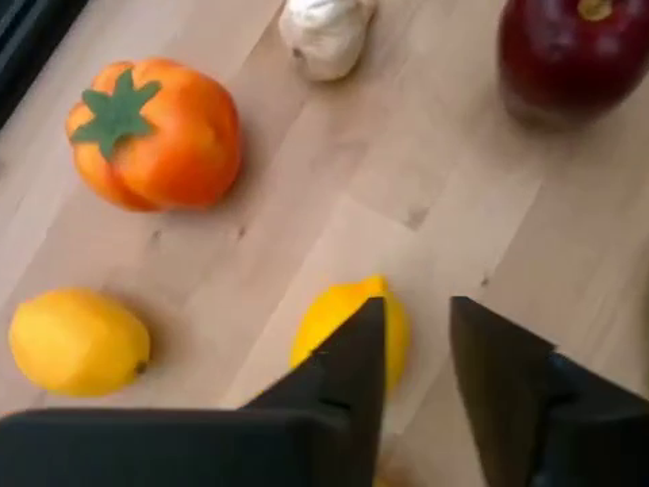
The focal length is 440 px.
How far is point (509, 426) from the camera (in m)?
0.071
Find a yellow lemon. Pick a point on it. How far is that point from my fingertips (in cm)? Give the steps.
Where the fingertips would meet: at (415, 324), depth ~ 11.0 cm
Yellow lemon: at (79, 338), depth ~ 20.6 cm
Forward = object depth - fingertip depth = 20.6 - 11.0 = 9.6 cm
Right of the fingertips ~ -15.1 cm
Down from the fingertips ~ 2.4 cm
Distance = sqrt(forward**2 + right**2 + down**2) = sqrt(9.6**2 + (-15.1)**2 + 2.4**2) = 18.1 cm
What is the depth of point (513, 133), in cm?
24.9
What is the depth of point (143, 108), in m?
0.197
